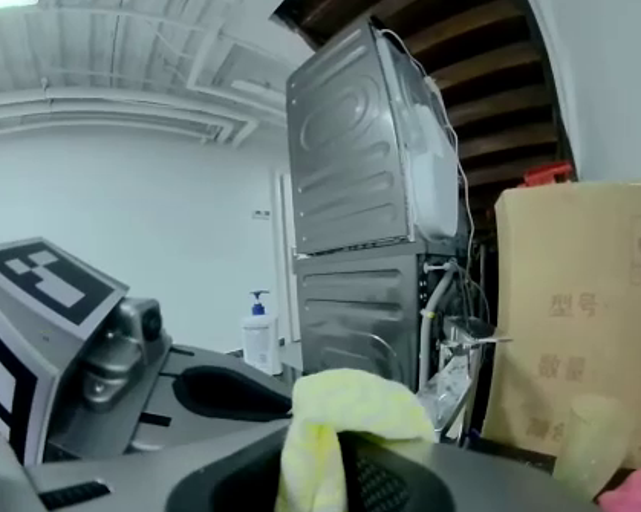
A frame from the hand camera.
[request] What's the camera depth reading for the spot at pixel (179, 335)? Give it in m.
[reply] 1.76
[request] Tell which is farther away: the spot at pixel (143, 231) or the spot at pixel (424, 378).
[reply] spot at pixel (143, 231)
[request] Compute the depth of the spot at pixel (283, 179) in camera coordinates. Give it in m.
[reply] 2.63
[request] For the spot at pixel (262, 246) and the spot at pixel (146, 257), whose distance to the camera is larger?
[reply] spot at pixel (262, 246)
